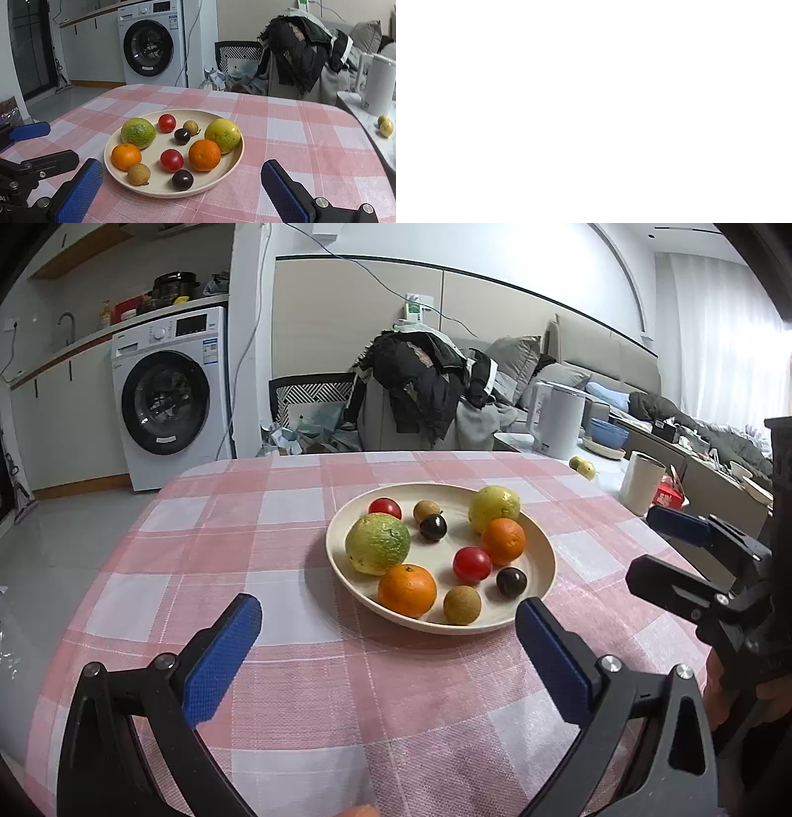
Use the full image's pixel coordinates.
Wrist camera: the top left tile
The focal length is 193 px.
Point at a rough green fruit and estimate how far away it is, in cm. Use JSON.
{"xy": [138, 132], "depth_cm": 26.6}
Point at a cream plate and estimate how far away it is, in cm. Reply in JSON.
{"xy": [154, 152], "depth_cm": 28.1}
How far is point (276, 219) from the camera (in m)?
0.16
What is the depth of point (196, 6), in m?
1.25
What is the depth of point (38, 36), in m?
1.78
